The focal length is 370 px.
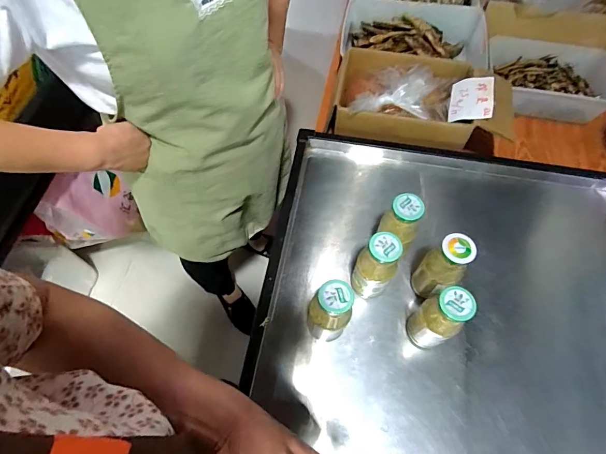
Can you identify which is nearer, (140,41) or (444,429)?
(140,41)

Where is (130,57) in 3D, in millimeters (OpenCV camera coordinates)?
(-220, -217, 478)

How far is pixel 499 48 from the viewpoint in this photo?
1.050 metres

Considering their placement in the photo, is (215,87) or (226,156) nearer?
(215,87)

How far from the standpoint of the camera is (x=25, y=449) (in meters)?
0.151

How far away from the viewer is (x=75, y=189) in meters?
1.246

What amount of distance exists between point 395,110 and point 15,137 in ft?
2.384

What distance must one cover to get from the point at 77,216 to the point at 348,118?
946 millimetres

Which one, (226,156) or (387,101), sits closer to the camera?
(226,156)

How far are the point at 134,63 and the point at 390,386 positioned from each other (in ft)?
2.029

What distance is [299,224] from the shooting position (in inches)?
31.08

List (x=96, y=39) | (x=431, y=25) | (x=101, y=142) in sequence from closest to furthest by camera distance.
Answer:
1. (x=96, y=39)
2. (x=101, y=142)
3. (x=431, y=25)

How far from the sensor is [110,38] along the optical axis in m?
0.458

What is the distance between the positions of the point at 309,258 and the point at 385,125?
13.71 inches

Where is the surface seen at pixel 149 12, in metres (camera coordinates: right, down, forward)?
(-0.190, -0.267, 0.464)

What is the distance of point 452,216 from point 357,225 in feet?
0.653

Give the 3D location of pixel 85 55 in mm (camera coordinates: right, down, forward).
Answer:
(-277, -219, 477)

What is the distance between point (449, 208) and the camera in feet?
2.568

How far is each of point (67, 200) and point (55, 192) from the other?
0.081 metres

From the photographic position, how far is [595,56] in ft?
3.175

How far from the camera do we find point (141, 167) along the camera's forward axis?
25.41 inches

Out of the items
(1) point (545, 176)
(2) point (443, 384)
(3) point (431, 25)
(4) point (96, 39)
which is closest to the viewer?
(4) point (96, 39)

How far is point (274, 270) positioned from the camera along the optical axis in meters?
0.690
